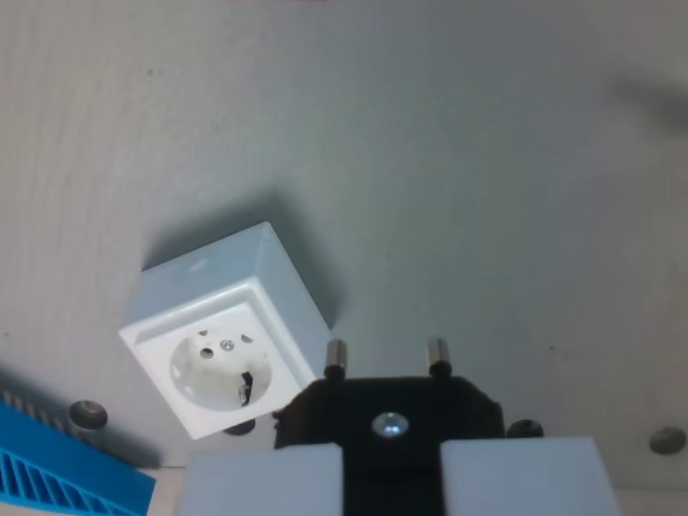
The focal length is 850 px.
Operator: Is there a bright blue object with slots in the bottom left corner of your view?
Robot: Yes, a bright blue slotted object is partly visible there.
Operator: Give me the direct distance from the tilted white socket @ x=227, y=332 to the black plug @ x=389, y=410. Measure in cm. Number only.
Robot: 24
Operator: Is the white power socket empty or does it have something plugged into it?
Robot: Empty, nothing plugged in
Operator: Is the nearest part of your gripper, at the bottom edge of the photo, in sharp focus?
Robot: No, the pale gripper parts at the bottom edge look blurry.
